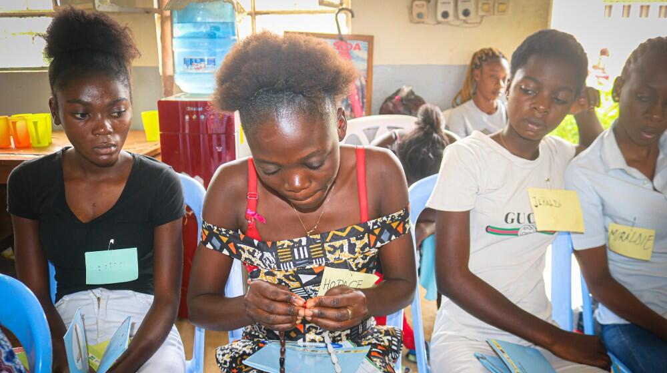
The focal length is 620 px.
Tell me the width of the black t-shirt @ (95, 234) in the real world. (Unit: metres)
Around 0.42 m
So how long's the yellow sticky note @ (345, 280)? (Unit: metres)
Around 0.11 m
